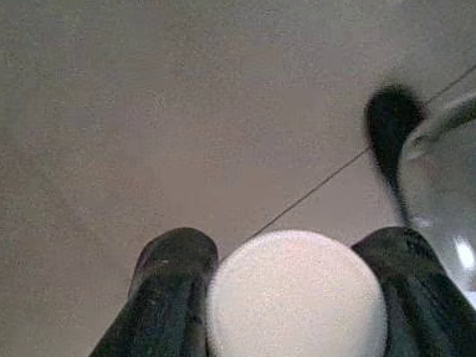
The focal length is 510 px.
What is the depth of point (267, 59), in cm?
57.6
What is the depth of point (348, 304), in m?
0.076
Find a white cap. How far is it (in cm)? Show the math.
Position in the image: (297, 315)
Edges: (208, 322), (385, 322)
Apparent size = 385 - 208 = 177 px
Actual size ~ 2.6 cm
Depth = focal length * actual size / apparent size = 510 * 2.6 / 177 = 7.5 cm
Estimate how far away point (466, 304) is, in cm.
7.3
